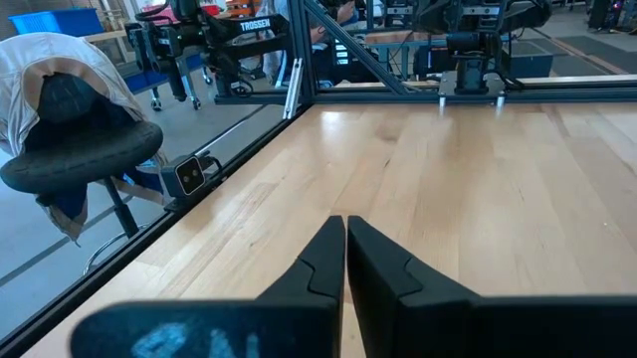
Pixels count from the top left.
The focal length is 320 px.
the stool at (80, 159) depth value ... 95.1 cm.
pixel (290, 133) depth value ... 63.7 cm.
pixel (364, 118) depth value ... 65.9 cm.
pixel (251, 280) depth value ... 30.6 cm.
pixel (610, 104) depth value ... 56.7 cm.
